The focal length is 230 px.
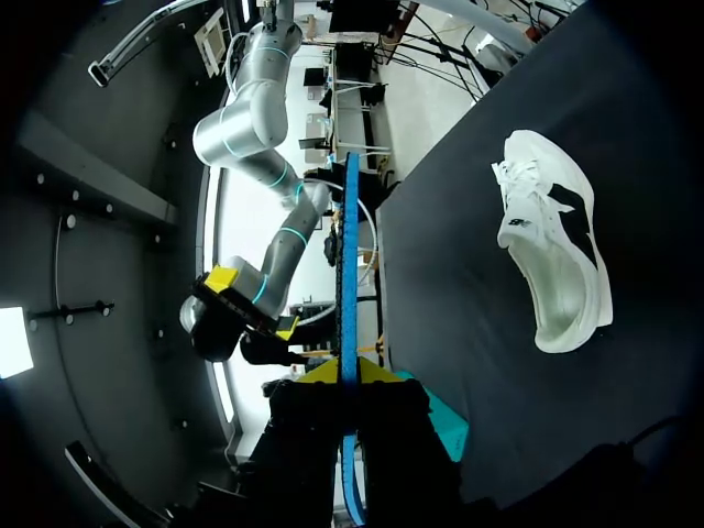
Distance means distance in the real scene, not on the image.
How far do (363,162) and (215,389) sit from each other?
4.102 m

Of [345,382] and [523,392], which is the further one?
[523,392]

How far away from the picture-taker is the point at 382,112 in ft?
9.545

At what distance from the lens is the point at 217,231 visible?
3.013m

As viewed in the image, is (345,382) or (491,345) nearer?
(345,382)

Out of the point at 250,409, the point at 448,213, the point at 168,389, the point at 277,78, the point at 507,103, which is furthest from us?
the point at 250,409

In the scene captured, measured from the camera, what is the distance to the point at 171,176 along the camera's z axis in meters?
2.438

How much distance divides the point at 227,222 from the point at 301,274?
1380 millimetres

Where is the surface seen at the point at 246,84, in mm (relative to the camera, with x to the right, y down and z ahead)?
(-201, -361, 310)

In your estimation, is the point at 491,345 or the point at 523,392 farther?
the point at 491,345

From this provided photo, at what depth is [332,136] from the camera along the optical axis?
2846 millimetres

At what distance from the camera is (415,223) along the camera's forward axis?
69.1 cm

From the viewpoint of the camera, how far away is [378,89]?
271.8 centimetres

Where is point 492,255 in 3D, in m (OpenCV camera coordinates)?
(0.262, -0.026, 0.371)

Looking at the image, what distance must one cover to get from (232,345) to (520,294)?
1.478 feet

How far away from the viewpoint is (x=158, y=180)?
2.231 meters

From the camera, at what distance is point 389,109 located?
8.568 feet

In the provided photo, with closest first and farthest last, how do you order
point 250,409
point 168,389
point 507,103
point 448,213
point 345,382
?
point 345,382, point 507,103, point 448,213, point 168,389, point 250,409

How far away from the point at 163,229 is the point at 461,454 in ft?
11.817

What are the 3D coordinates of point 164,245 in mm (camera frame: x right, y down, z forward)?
(-2571, -331, 2454)

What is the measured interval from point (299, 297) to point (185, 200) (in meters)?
2.194

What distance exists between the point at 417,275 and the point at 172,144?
3.766 m

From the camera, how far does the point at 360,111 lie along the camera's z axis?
3.521 m
